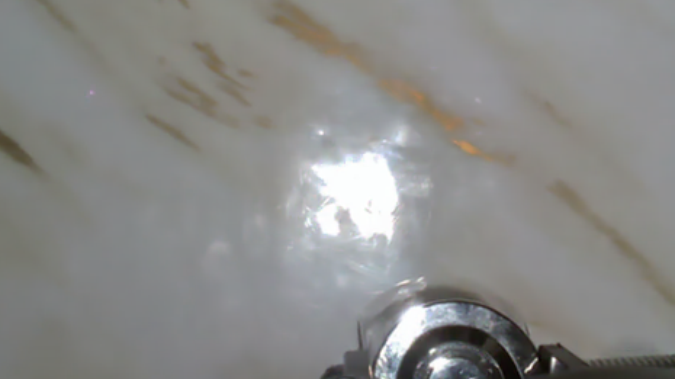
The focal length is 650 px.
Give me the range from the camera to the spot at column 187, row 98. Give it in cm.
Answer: 30.2 centimeters
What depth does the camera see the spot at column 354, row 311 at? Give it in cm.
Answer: 28.2 centimeters
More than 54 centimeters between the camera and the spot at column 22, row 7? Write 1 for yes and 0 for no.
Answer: 0
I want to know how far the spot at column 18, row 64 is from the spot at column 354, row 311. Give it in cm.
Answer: 19.3 centimeters
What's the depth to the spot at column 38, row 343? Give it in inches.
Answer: 11.2 inches
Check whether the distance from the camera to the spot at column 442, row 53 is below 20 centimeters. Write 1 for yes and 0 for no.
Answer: 0
